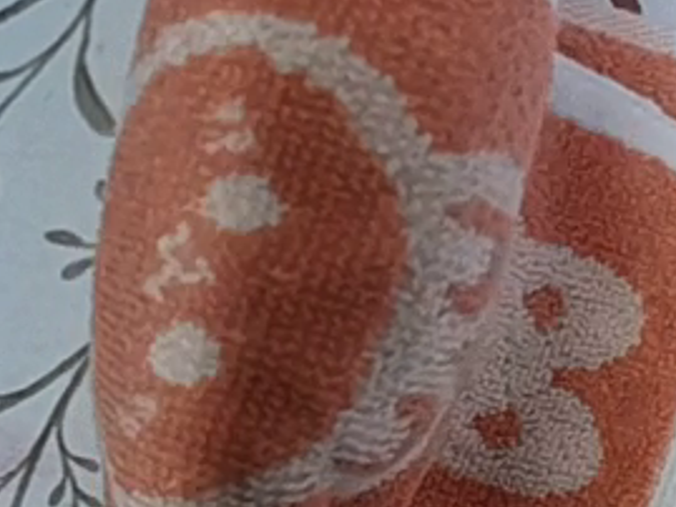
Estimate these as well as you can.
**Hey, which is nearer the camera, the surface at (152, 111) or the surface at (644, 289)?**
The surface at (152, 111).

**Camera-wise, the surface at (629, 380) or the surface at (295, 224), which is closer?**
The surface at (295, 224).

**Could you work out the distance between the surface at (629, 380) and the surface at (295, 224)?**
7.2 centimetres.

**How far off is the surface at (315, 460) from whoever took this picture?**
7.5 centimetres.

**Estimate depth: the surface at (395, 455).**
8.2 centimetres.

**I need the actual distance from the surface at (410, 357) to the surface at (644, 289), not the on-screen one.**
5.9 centimetres.

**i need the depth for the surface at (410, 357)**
7.7 centimetres.

